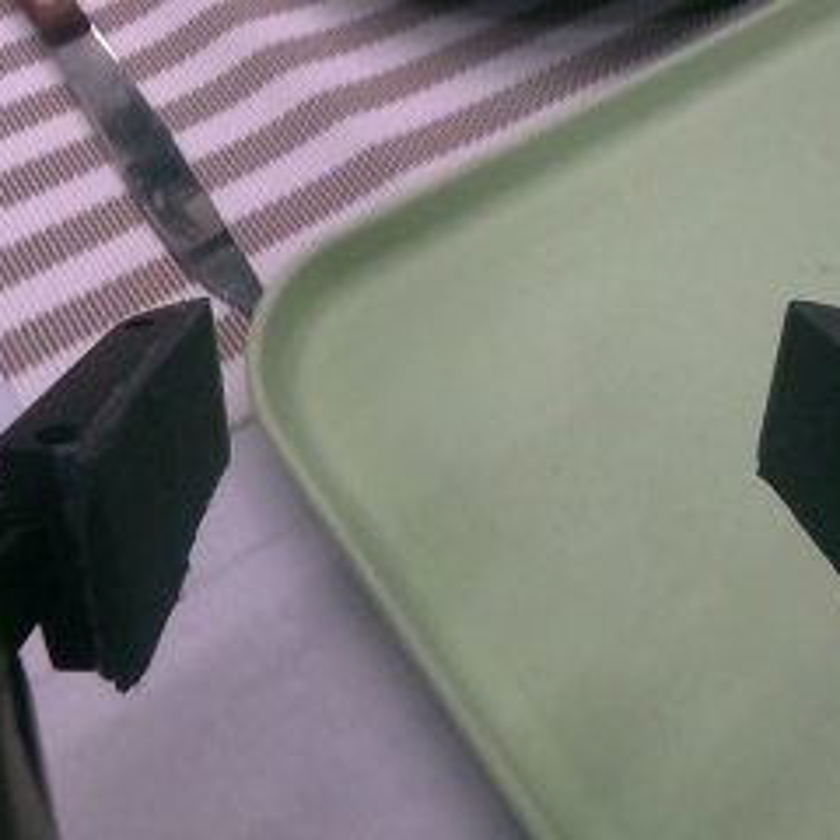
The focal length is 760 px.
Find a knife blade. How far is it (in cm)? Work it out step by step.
Position in the image: (166, 190)
Opposite edges: (116, 167), (170, 134)
Size in pixels = √((170 − 116)² + (167 − 134)²) = 63 px
Real size ≈ 1.5 cm
Depth = focal length × real size ÷ size in pixels = 760 × 1.5 ÷ 63 = 18.1 cm
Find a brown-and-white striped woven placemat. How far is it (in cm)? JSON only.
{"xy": [327, 99], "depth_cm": 19.4}
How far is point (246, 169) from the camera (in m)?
0.186
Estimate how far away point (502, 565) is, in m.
0.138
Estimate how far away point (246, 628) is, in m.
0.137
